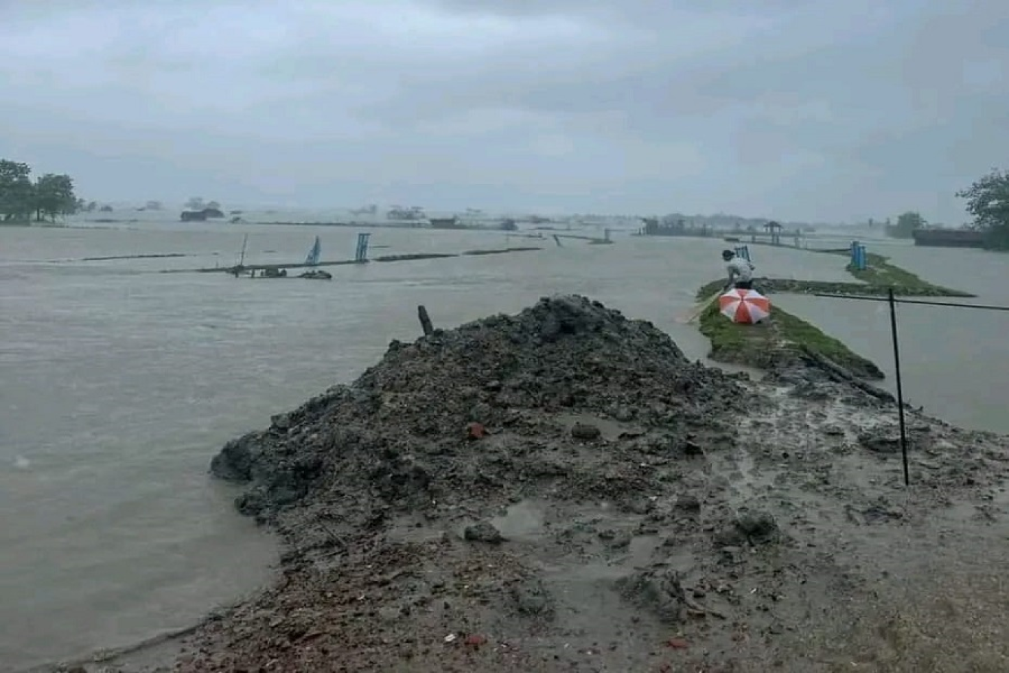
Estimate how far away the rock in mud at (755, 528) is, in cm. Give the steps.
Endpoints: (733, 524), (777, 524)
Real span: about 31.7 cm
Apparent span = 777 - 733 = 44 px
Focal length: about 900 px
Distance = focal length * real span / apparent span = 900 * 31.7 / 44 = 648.4 cm
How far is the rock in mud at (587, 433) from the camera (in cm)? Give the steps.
Endpoints: (570, 431), (601, 434)
Real span: about 29.1 cm
Apparent span = sqrt((601 - 570)^2 + (434 - 431)^2) = 31 px
Distance = focal length * real span / apparent span = 900 * 29.1 / 31 = 844.8 cm
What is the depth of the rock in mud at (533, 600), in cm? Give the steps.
Endpoints: (511, 600), (552, 600)
Real span: about 25.1 cm
Apparent span = 552 - 511 = 41 px
Distance = focal length * real span / apparent span = 900 * 25.1 / 41 = 551.0 cm
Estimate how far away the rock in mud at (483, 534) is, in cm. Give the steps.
Endpoints: (462, 534), (504, 537)
Real span: about 30.4 cm
Apparent span = sqrt((504 - 462)^2 + (537 - 534)^2) = 42 px
Distance = focal length * real span / apparent span = 900 * 30.4 / 42 = 651.4 cm
